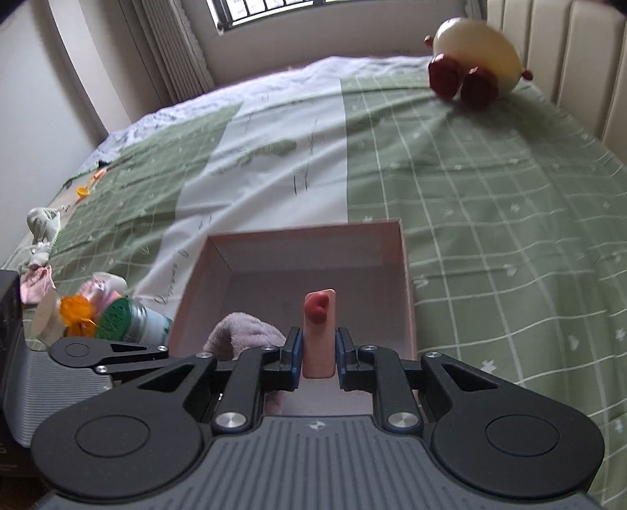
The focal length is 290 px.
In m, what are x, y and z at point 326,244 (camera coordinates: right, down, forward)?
(0.008, -0.021, 0.277)

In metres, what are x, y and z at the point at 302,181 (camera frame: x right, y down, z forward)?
(-0.023, -0.126, 0.424)

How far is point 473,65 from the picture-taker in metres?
0.43

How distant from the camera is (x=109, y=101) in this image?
123.1cm

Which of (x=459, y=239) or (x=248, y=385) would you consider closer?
(x=248, y=385)

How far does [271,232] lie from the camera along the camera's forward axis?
270 mm

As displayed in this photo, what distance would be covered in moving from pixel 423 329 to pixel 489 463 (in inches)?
8.42

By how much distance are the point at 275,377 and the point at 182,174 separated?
23.27 inches

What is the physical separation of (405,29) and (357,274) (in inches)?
73.78

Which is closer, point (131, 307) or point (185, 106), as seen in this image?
point (131, 307)

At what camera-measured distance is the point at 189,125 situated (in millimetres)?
780

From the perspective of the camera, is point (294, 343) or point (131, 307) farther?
point (131, 307)

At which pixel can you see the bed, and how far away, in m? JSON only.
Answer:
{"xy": [490, 204], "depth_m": 0.316}

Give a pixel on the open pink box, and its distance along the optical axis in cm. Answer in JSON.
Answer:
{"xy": [310, 251], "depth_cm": 28.8}

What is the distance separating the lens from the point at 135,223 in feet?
1.50

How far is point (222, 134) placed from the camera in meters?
0.64

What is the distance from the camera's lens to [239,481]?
0.127ft

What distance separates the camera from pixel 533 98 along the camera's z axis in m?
0.48

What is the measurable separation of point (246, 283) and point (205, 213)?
18.1 cm
